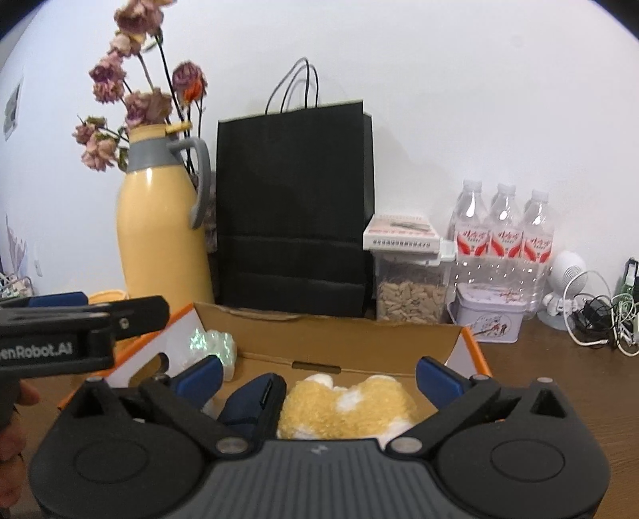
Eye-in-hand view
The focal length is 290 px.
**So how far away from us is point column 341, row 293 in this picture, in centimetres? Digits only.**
44.9

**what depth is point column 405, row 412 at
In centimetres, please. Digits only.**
17.4

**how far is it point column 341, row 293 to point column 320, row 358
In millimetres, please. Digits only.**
132

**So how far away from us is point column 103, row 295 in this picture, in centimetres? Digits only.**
38.9

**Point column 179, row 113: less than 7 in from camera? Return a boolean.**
False

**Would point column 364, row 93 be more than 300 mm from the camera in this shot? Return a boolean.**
True

